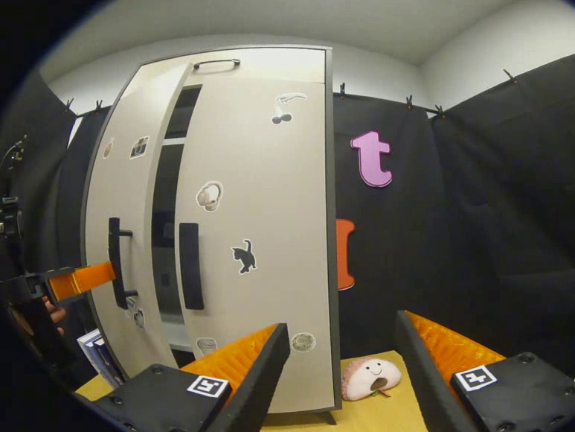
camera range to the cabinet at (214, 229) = 41.8 centimetres
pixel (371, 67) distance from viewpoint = 169.2 centimetres
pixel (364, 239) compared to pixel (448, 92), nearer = Pixel (364, 239)
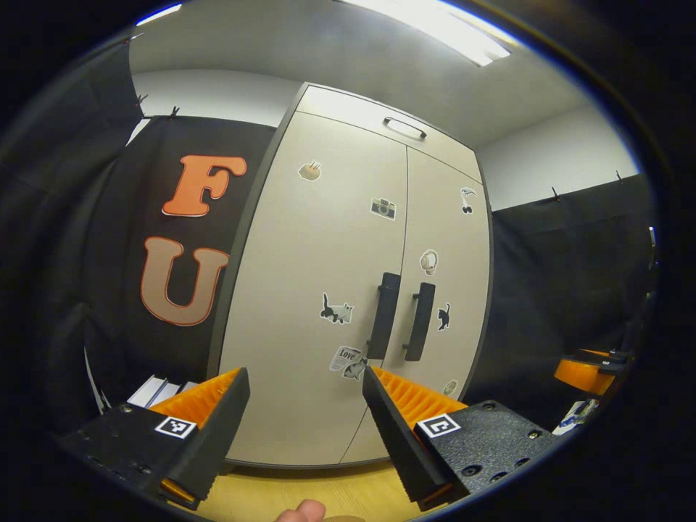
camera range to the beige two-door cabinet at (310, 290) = 34.4 centimetres
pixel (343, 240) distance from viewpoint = 37.1 centimetres
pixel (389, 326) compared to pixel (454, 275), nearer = Pixel (389, 326)
